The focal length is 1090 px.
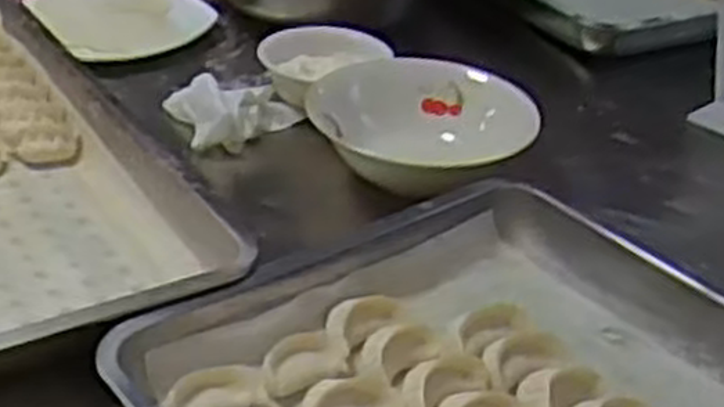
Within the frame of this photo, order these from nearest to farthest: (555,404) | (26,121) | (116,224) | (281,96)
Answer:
(555,404) → (116,224) → (26,121) → (281,96)

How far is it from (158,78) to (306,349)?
1.319ft

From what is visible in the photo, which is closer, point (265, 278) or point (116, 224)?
point (265, 278)

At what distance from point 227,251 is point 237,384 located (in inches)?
3.89

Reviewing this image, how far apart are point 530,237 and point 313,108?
19.3 cm

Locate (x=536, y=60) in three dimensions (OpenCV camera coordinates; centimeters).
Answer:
(16.6, -13.7, 105.4)

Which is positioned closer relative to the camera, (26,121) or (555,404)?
(555,404)

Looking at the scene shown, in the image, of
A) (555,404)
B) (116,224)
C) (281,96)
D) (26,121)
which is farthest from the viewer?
(281,96)

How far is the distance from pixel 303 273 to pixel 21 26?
16.59 inches

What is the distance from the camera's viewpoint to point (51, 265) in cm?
69.7

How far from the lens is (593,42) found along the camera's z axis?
1.007 meters

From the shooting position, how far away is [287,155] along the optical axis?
2.823 ft

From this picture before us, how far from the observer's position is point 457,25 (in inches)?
42.19

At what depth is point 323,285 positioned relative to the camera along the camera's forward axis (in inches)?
26.16

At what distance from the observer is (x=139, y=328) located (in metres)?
0.589

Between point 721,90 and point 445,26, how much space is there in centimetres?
27.4

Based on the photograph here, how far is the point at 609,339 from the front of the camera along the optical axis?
0.671 metres

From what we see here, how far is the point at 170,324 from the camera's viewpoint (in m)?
0.603

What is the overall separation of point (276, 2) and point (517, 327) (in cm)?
48.7

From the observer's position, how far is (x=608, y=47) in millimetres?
1008

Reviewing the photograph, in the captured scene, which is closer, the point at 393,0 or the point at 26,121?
the point at 26,121

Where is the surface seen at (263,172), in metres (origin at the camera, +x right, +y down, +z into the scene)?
(-0.078, -0.025, 0.869)

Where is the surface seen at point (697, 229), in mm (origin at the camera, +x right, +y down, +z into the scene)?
(238, 18, 786)
